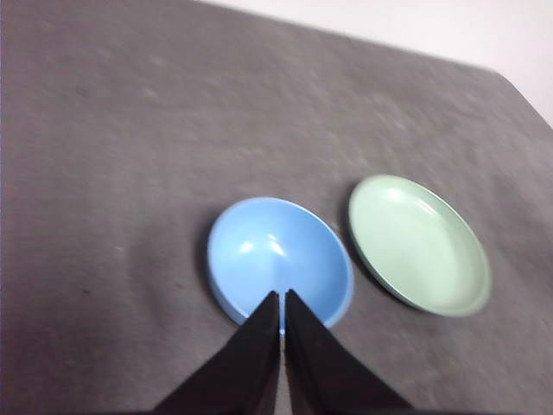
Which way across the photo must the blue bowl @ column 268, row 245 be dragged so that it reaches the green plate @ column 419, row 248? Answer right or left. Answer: right
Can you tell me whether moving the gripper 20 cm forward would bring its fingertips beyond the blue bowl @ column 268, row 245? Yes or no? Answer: No
